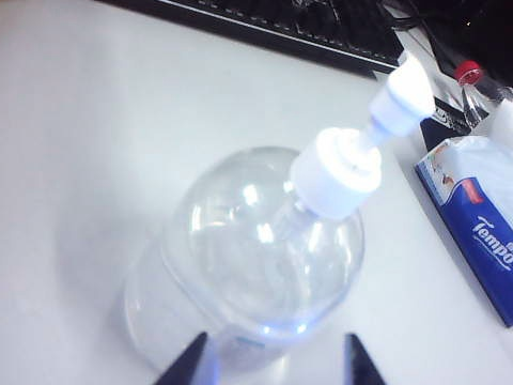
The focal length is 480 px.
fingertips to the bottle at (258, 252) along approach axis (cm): 7
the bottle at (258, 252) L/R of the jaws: left
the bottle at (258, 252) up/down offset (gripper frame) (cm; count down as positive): 4
